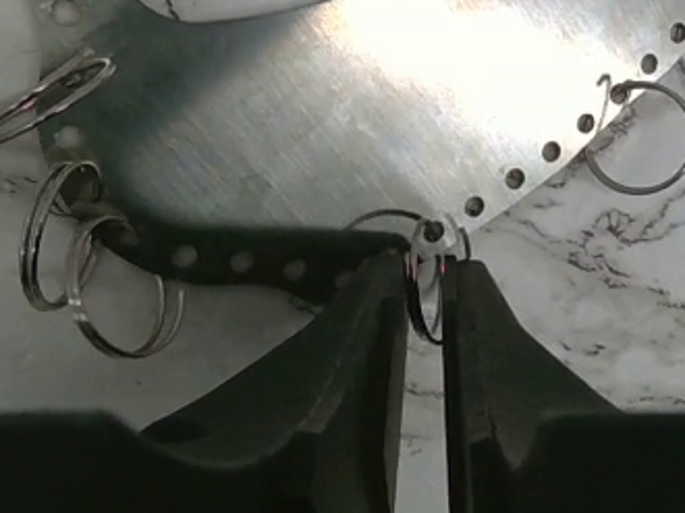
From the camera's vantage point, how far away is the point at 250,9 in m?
0.136

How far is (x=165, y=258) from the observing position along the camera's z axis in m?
0.142

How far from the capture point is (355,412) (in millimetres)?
103

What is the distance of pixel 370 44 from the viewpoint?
0.142 metres

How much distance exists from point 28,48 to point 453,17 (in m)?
0.070

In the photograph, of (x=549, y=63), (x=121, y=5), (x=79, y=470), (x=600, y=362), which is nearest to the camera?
(x=79, y=470)

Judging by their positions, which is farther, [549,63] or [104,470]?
[549,63]

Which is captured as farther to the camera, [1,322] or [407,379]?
[407,379]

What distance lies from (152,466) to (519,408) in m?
0.046

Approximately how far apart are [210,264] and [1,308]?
33 millimetres

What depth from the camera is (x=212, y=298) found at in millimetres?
149

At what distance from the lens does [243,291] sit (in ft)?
0.494

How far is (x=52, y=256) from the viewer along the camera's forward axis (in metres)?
0.139

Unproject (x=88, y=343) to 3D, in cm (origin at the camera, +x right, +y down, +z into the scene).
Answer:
(-4.2, 1.4, 14.5)

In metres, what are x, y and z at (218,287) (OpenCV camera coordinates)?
(-0.021, 0.005, 0.149)

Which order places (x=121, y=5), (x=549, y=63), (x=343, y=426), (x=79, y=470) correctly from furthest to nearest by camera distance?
1. (x=549, y=63)
2. (x=121, y=5)
3. (x=343, y=426)
4. (x=79, y=470)

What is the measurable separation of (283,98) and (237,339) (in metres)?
0.044

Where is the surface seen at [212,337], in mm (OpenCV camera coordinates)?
(-22, 14, 151)

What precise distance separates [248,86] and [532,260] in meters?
0.069

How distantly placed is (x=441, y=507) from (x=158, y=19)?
0.113 meters

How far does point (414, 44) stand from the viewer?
14.4 centimetres

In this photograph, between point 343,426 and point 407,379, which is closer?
point 343,426

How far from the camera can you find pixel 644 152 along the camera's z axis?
0.167 metres
